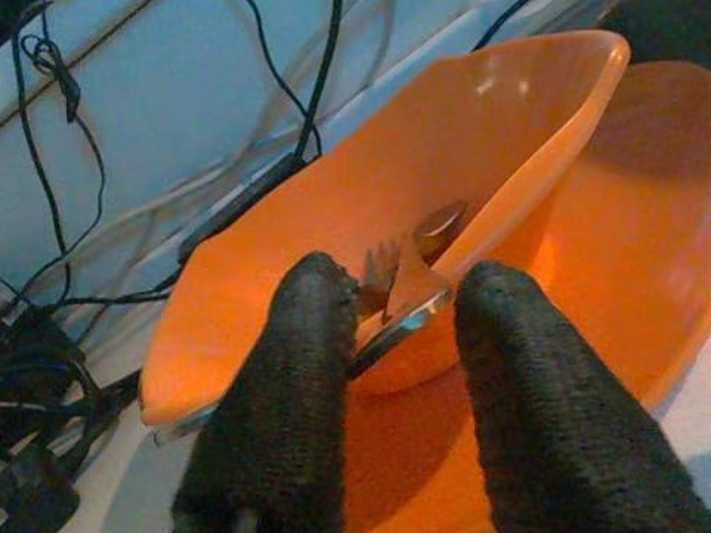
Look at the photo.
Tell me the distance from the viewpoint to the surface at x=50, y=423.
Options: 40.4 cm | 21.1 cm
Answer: 40.4 cm
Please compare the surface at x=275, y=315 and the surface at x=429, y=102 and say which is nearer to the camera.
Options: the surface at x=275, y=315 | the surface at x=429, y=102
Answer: the surface at x=275, y=315
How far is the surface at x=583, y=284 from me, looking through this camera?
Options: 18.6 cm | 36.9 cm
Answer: 18.6 cm
